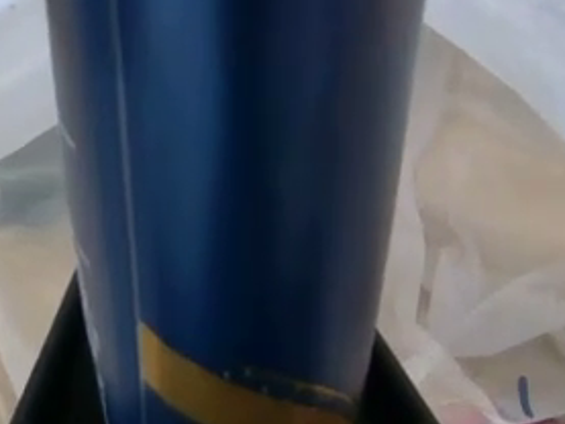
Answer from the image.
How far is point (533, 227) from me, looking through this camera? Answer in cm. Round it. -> 26 centimetres.
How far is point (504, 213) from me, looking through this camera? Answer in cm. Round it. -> 27 centimetres.
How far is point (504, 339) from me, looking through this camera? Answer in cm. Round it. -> 23 centimetres.
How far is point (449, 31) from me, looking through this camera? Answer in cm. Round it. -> 20 centimetres.
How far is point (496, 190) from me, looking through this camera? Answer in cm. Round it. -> 27 centimetres.
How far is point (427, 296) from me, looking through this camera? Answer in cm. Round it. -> 24 centimetres.
